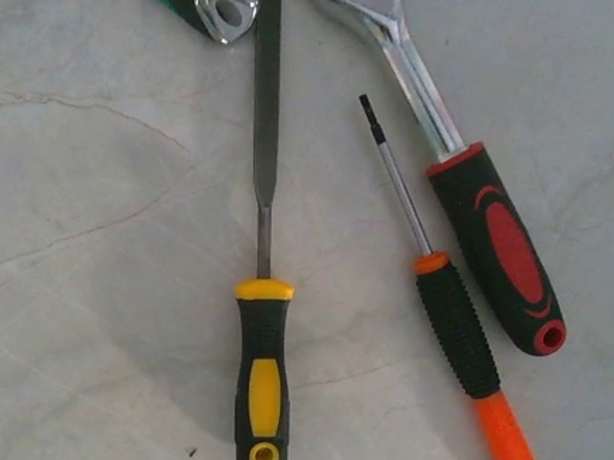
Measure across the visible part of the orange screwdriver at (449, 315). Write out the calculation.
Actual size: about 1.3 cm
Edges: (432, 323), (472, 306)
Size in pixels = sqrt((472 - 432)^2 + (323 - 306)^2) = 43 px
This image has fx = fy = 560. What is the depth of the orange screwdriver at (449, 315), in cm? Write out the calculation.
Distance from the camera = focal length * actual size / size in pixels = 560 * 1.3 / 43 = 16.9 cm
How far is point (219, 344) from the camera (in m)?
0.168
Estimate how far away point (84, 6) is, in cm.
15.4
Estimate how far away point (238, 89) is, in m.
0.161
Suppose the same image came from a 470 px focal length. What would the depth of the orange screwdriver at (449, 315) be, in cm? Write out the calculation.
Distance from the camera = focal length * actual size / size in pixels = 470 * 1.3 / 43 = 14.2 cm
